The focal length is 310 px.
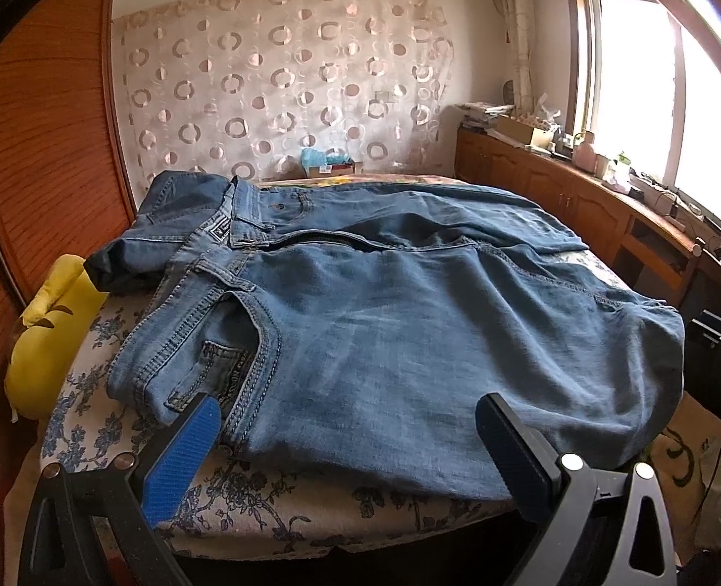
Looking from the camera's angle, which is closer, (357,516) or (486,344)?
(357,516)

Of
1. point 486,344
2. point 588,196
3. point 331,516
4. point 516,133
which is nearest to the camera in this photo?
point 331,516

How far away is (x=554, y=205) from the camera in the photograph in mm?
1356

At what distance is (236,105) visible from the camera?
61.57 inches

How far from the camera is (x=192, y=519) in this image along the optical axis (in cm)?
11.4

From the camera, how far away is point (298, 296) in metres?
0.254

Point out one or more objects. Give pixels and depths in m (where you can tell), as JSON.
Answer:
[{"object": "yellow cushion", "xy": [51, 326]}, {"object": "bed", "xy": [305, 513], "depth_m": 0.127}, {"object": "wooden cabinet", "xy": [577, 202], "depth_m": 1.199}, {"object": "pants", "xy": [404, 337], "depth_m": 0.221}, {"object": "ribbed wooden wardrobe", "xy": [31, 186]}, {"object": "ring-patterned curtain", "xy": [279, 93]}]

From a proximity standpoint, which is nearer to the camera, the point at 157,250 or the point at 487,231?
the point at 157,250

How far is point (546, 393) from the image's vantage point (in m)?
0.176

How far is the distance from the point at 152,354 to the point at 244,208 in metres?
0.260

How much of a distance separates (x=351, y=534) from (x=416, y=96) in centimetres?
226.3

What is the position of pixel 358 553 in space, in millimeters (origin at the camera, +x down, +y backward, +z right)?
(178, -153, 1)

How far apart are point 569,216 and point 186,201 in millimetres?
1622

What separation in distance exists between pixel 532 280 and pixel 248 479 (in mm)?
311

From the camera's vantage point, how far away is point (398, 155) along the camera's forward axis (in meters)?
2.011

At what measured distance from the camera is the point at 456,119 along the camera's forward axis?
192.1cm

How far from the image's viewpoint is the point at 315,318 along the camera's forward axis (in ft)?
0.765

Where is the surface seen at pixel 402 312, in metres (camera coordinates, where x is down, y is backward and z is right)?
(0.015, -0.245, 0.034)
